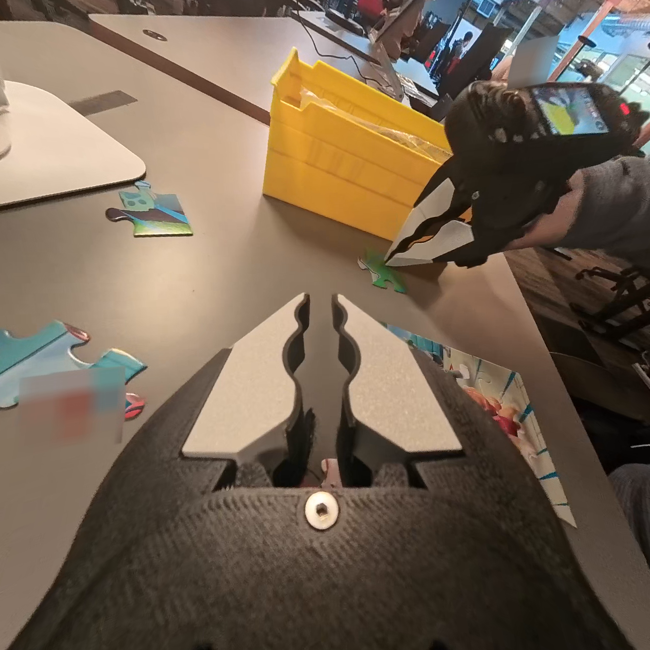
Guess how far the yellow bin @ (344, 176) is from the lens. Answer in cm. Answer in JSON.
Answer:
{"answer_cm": 28.8}
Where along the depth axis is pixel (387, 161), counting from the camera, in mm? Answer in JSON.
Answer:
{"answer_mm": 273}
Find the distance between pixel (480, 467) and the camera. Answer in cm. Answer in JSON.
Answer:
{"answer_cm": 6.1}
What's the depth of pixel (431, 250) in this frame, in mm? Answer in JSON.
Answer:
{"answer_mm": 258}
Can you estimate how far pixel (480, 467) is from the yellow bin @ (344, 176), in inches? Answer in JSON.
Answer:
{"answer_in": 11.6}
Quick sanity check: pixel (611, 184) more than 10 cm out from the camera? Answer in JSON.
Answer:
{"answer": true}
